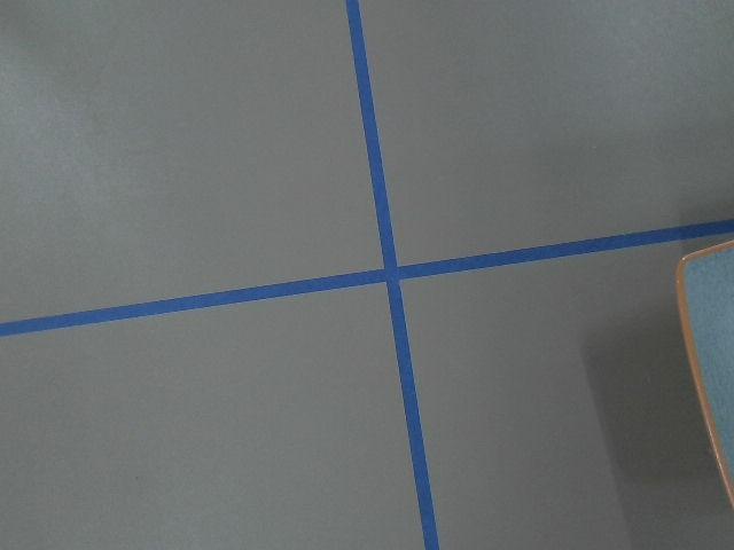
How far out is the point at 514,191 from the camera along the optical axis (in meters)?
0.409

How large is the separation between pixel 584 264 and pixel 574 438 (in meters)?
0.129

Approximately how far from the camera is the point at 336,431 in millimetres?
394

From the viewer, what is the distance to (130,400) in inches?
15.82

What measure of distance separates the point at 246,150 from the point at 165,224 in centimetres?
8.5

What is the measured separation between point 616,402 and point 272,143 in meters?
0.325

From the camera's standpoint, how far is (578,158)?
1.345 feet

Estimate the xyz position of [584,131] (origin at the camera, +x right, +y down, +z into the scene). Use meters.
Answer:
(0.168, -0.113, 0.412)

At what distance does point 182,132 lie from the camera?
0.422 meters

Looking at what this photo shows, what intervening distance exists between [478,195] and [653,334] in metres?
0.165

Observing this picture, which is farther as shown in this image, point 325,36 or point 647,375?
point 325,36

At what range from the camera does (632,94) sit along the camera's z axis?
1.358 feet

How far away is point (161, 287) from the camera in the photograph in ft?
1.345

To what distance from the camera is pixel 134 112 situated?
42.5cm

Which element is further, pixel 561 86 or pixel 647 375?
pixel 561 86

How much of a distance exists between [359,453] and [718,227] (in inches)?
12.53

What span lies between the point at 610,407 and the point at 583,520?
8.3 cm

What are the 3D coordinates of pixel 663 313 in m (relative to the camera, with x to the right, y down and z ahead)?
(0.220, 0.027, 0.394)

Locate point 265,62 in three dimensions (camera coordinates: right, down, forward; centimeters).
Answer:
(-8.1, -17.2, 42.6)

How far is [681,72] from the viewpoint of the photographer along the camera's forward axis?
0.415 metres
